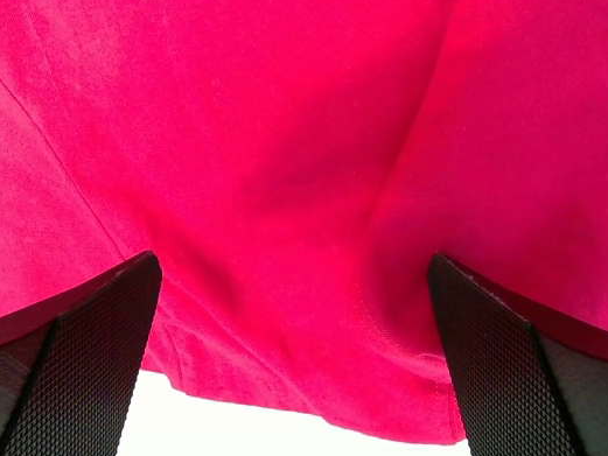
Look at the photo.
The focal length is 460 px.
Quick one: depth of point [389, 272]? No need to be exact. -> 17 cm
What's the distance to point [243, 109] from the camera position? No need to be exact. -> 15 cm
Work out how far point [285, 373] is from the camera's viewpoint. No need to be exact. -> 20 cm
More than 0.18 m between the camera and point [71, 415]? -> no
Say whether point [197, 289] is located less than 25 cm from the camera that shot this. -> yes
